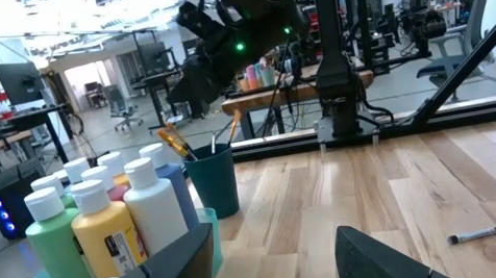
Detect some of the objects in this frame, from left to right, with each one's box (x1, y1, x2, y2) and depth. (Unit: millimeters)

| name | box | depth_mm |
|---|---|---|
| gray office chair | [103, 85, 144, 131] | 4427 |
| white paint bottle | [123, 157, 188, 257] | 299 |
| dark green cup | [184, 144, 240, 219] | 476 |

